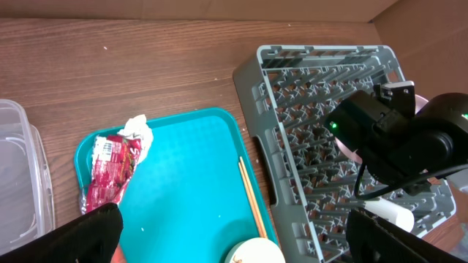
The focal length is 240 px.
### To get to the teal tray seen at [186, 210], what vertical direction in the photo does the red wrapper seen at [118, 152] need to move in?
down

### Which sideways direction should the gripper take to line up with the teal tray seen at [186, 210]?
left

### Looking at this wrist camera image, in which direction, left or right, would the red wrapper seen at [118, 152] have to be shifted to sit in line with the gripper?
right

### Is a 20 inches forward movement of the gripper going to undershoot the red wrapper seen at [118, 152] with the fingertips? Return a boolean.
False

